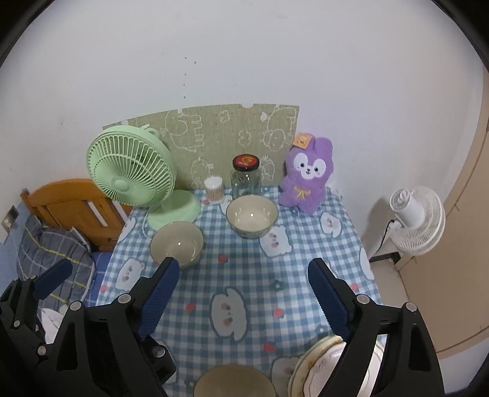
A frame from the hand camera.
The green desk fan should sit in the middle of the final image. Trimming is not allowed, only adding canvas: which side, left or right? Left.
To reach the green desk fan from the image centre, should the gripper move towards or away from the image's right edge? Away from.
